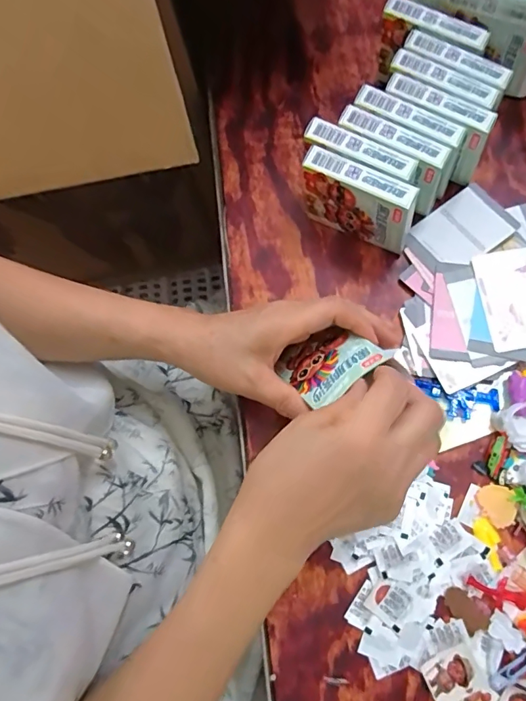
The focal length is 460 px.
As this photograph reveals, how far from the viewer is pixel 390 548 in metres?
0.324

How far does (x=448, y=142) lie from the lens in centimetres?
36.9

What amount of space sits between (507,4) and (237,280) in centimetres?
31.9

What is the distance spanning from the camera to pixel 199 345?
349 mm

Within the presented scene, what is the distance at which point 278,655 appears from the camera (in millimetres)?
318

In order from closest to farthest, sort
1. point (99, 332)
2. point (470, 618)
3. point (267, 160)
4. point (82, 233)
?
point (470, 618) < point (99, 332) < point (267, 160) < point (82, 233)

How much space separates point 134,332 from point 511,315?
11.76 inches

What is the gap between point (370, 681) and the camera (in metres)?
0.302

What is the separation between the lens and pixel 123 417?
0.413m

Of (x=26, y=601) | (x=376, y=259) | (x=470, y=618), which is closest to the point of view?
(x=26, y=601)

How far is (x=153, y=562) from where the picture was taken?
0.339 meters

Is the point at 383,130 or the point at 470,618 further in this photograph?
the point at 383,130

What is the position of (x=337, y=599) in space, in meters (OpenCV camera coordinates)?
(0.057, 0.189, 0.324)

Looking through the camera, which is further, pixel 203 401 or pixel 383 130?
pixel 203 401

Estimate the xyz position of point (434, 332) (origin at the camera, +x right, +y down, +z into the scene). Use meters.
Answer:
(0.147, -0.013, 0.374)

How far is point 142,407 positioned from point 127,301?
0.351 ft

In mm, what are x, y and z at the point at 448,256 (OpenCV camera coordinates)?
(167, -80, 399)

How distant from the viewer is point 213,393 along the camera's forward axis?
0.479 m

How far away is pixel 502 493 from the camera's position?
0.327 metres

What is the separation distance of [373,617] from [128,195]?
0.548 m

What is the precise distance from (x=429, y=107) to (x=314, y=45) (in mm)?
189

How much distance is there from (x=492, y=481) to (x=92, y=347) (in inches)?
12.94

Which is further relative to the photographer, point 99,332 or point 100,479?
point 99,332
